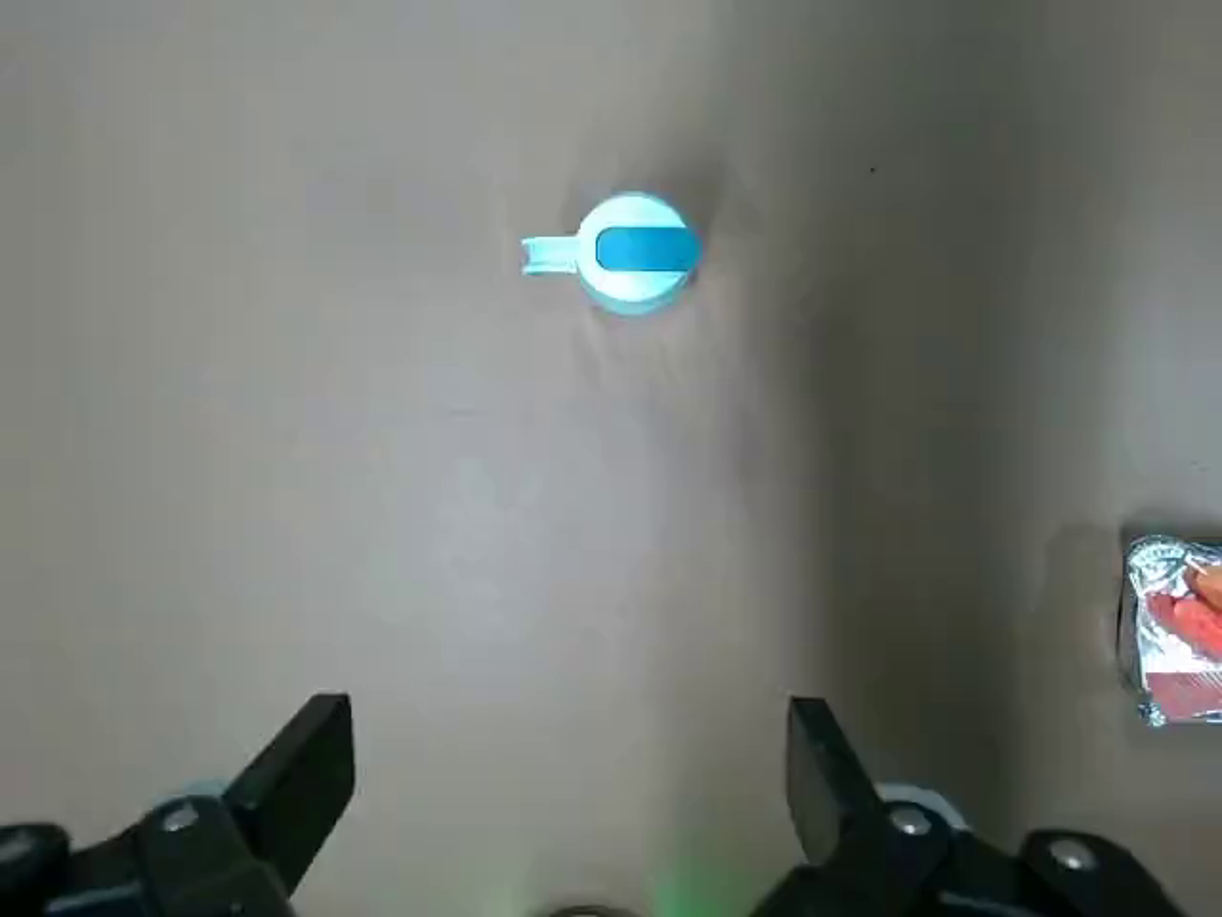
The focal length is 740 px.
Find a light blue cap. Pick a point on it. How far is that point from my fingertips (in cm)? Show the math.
Where the fingertips would meet: at (575, 709), depth ≈ 15.6 cm
Light blue cap: at (634, 253), depth ≈ 38.3 cm
Ahead = object depth - fingertip depth = 38.3 - 15.6 = 22.7 cm
Right of the fingertips ≈ 1.9 cm
Down from the fingertips ≈ -16.2 cm
Straight-line distance = √(ahead² + right² + down²) = √(22.7² + 1.9² + (-16.2)²) = 28.0 cm
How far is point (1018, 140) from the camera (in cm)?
54.4
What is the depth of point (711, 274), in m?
0.57
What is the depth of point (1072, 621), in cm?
61.9
